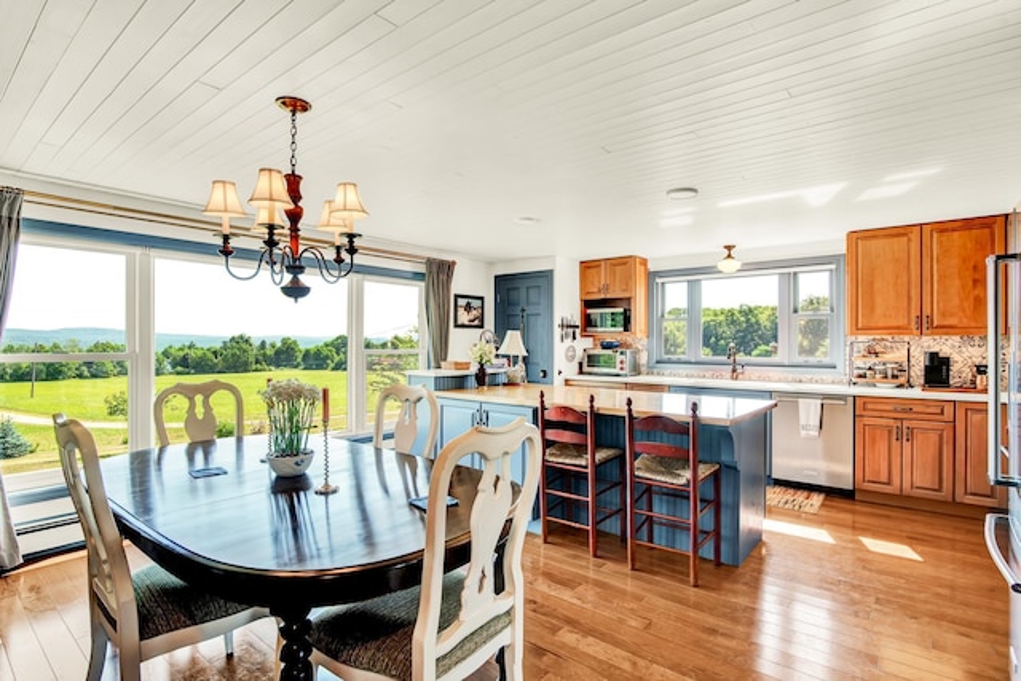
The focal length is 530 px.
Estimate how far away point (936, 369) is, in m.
4.48
